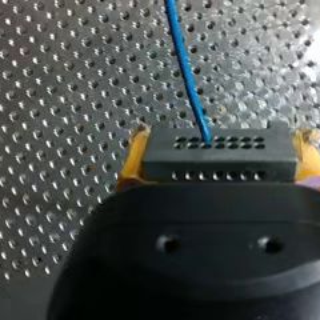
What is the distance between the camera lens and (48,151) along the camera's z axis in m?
0.40

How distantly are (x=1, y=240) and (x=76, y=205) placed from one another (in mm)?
79

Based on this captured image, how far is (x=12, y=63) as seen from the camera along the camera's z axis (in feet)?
1.33

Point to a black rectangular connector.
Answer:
(239, 167)

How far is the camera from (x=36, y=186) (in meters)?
0.41

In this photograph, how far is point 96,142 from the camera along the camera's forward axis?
398mm

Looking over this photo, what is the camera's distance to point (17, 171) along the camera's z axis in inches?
16.00

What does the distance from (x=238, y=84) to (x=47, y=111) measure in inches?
7.33

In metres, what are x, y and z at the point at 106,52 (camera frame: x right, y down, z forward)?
(-0.051, -0.103, 0.396)

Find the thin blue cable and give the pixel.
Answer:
[187, 74]

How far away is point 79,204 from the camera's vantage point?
40.1 centimetres

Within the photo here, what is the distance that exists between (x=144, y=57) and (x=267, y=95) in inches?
4.89

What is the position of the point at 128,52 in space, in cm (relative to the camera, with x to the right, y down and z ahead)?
(-3.0, -10.4, 39.4)

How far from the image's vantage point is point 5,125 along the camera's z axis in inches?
16.09

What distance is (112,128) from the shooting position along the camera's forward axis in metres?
0.40

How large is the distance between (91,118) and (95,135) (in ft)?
0.06
